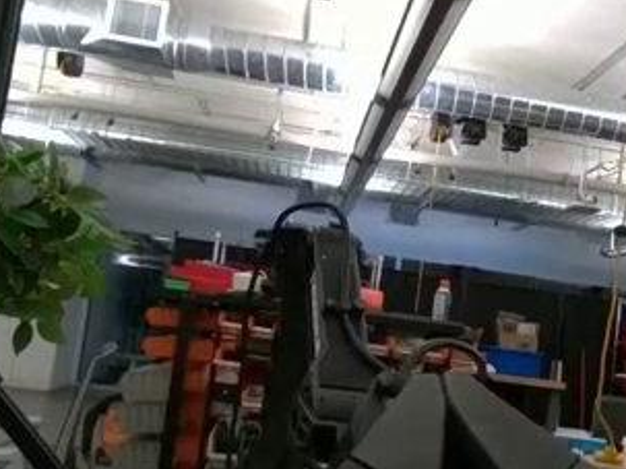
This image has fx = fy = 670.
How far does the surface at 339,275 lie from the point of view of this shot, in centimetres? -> That's 57.1 cm.
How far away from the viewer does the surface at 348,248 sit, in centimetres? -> Approximately 59.7 cm.
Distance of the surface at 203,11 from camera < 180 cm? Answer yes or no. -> no
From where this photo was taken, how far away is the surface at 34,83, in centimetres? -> The camera is 485.4 cm from the surface at 34,83.
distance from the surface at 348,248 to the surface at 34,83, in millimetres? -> It comes to 4788 mm.
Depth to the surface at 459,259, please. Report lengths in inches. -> It's 193.8 in away.
